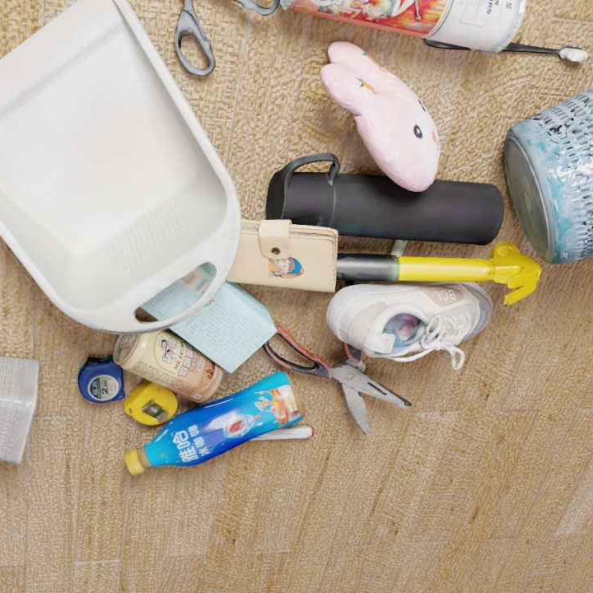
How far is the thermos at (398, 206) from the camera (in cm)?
78.6
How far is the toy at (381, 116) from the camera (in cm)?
72.3
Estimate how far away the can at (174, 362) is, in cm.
84.8
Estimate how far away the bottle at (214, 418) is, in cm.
90.4
